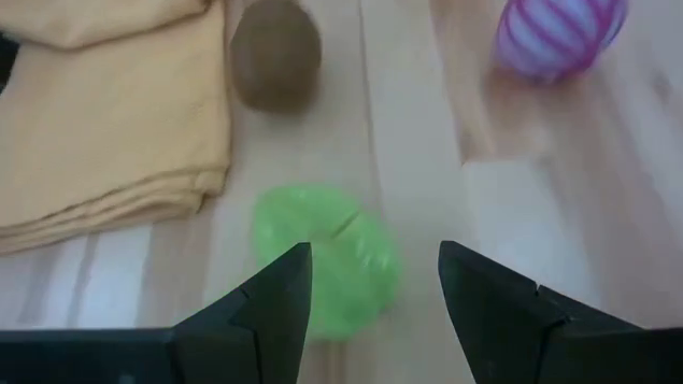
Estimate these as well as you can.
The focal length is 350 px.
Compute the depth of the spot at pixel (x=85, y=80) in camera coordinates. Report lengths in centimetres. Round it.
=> I'd estimate 25 centimetres.
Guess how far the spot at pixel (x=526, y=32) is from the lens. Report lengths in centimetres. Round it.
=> Depth: 16 centimetres.
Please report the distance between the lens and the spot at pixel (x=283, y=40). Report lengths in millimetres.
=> I'd say 180 millimetres.
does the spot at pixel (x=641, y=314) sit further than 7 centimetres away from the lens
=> yes
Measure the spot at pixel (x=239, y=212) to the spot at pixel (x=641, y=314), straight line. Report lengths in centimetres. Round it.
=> I get 19 centimetres.
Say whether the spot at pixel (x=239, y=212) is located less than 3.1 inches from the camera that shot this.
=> no
